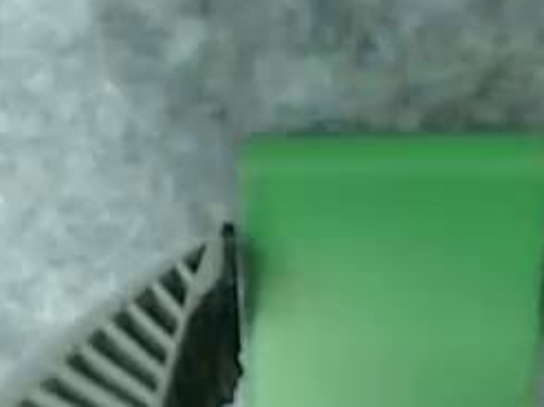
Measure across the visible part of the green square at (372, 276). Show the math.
Actual span ~ 3.5 cm
Opposite edges: (247, 276), (542, 276)
Span in the image = 542 - 247 = 295 px
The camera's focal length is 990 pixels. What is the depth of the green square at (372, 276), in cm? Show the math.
Depth = focal length * actual span / span in the image = 990 * 3.5 / 295 = 11.7 cm
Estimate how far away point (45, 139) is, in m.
0.119
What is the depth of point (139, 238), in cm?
12.5
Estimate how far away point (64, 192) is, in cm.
12.2
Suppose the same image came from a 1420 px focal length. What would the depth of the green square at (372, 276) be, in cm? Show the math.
Depth = focal length * actual span / span in the image = 1420 * 3.5 / 295 = 16.8 cm
